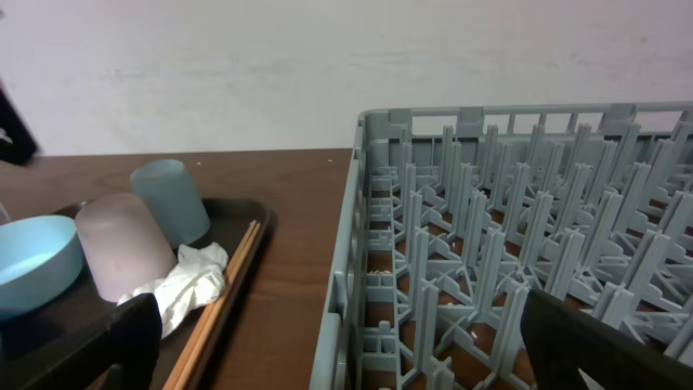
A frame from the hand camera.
Please say distance from gripper finger tip until the black tray at (78, 308). Answer in inches. Answer in a sentence.
The gap from the gripper tips to the black tray at (78, 308) is around 13.6 inches.
Hey, is the light-blue cup at (162, 183) within 20 inches of your fingertips right now? Answer yes or no.
Yes
How far into the scene is the light-blue bowl at (44, 244), counting from the camera (inches)? Answer in a sentence.
From the viewpoint of this photo, the light-blue bowl at (44, 244) is 15.1 inches away.
Which way is the light-blue bowl at (44, 244) from the fingertips, left or right, and how far (inches)? Answer in a sentence.
The horizontal offset in the image from the tool tip to the light-blue bowl at (44, 244) is 13.0 inches to the left.
